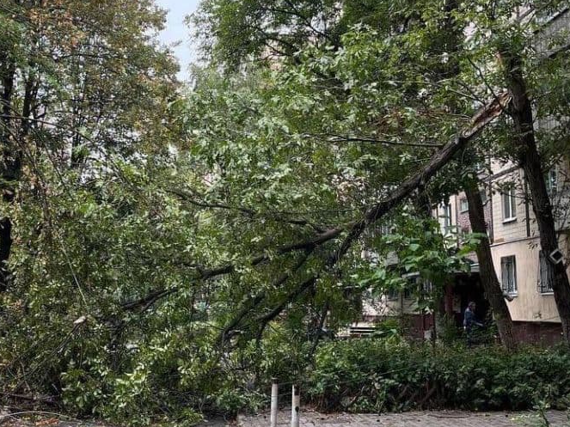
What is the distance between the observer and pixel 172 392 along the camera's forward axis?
10.8 meters

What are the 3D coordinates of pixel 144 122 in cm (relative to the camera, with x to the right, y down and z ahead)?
(-403, -260, 1955)

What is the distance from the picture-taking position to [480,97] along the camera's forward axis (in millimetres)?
13006

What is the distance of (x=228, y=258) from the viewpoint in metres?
10.6

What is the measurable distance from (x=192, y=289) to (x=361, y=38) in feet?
18.2

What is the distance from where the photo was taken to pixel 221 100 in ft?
41.6

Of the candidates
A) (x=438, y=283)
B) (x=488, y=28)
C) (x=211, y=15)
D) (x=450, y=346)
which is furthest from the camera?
(x=211, y=15)

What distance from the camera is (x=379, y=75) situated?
1280 cm

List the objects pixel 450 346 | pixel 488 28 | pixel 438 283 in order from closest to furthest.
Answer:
pixel 438 283, pixel 488 28, pixel 450 346

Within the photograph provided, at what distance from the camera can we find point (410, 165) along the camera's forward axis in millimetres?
12941

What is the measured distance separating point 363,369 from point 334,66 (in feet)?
17.9

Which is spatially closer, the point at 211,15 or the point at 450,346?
the point at 450,346

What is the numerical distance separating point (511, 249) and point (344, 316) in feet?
45.5

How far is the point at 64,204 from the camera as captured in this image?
34.9ft

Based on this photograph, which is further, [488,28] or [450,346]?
[450,346]

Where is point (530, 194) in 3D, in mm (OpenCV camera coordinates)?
(5098, -393, 14462)

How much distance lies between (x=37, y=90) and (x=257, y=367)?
1320cm

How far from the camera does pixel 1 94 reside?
1935 cm

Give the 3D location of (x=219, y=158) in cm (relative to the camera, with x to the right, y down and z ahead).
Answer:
(-108, -91, 1134)

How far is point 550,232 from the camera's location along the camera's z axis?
13606 millimetres

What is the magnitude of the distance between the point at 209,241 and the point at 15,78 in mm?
11938

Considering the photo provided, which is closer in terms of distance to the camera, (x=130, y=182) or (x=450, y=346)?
(x=130, y=182)

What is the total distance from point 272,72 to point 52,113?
15.5 feet
